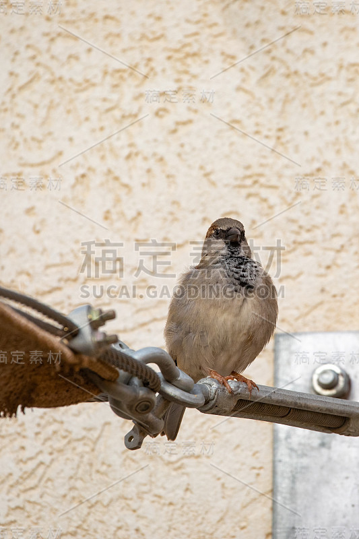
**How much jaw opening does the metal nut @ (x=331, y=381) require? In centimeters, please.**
around 2.6 cm

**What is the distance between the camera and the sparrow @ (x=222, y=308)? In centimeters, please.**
around 65.9 cm

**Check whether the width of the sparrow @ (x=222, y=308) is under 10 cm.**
yes

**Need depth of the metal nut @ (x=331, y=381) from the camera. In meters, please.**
around 0.646 m

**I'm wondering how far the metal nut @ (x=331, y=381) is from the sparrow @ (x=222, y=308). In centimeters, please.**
around 8.5 cm

